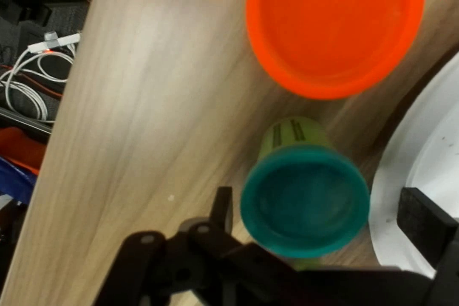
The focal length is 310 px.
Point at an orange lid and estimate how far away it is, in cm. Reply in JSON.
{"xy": [331, 43], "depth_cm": 9.6}
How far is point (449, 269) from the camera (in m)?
0.087
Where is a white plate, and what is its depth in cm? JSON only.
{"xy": [455, 154], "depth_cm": 16.7}
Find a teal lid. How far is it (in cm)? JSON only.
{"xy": [304, 205], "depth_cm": 12.9}
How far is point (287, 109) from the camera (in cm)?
16.1
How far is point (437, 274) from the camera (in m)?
0.085
